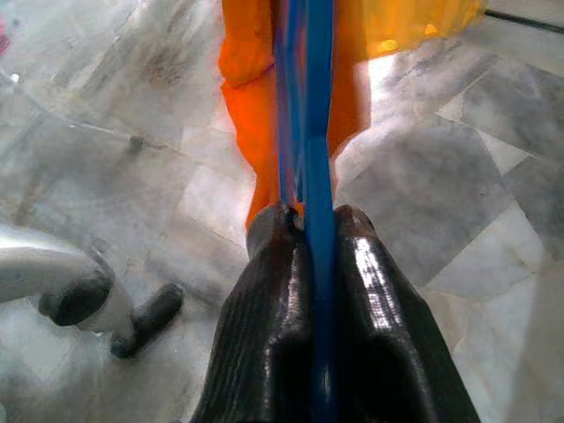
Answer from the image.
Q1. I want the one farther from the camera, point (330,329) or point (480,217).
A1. point (480,217)

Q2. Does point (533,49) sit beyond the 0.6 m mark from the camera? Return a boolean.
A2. true

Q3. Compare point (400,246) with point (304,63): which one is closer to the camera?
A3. Closer: point (304,63)

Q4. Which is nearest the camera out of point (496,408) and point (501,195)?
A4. Point (496,408) is closer to the camera.

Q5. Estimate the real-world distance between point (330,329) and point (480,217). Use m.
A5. Approximately 0.892 m.

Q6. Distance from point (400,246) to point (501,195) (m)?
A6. Just about 0.286 m.

